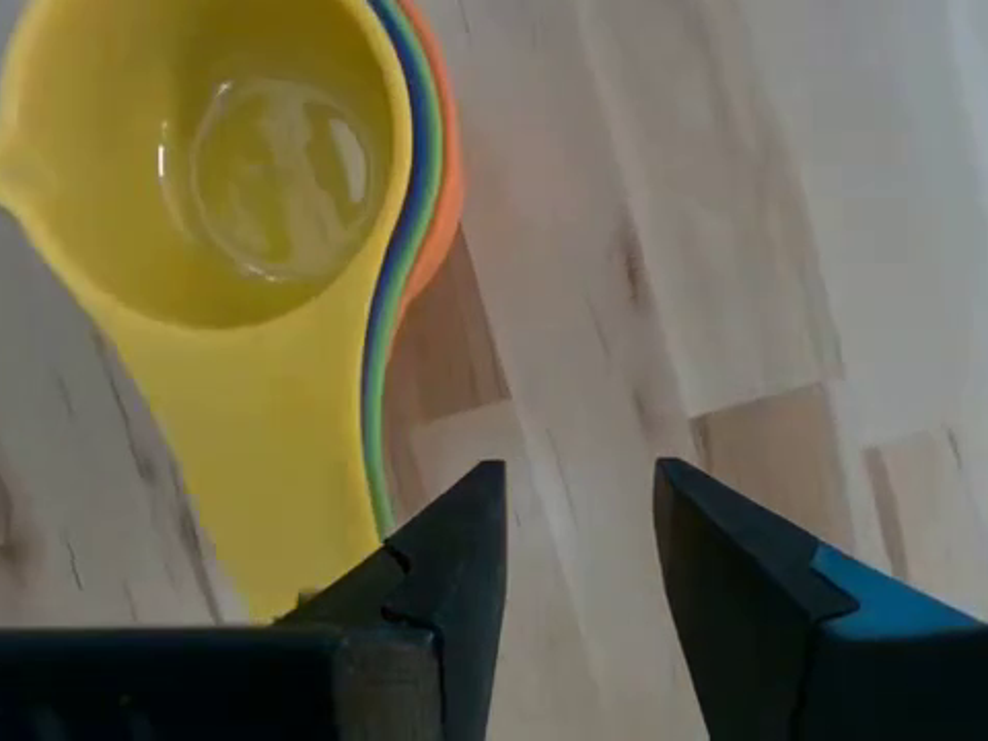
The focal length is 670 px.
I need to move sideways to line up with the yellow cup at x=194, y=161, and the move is eight centimetres left.
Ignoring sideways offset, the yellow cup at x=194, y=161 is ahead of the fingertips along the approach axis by six centimetres.
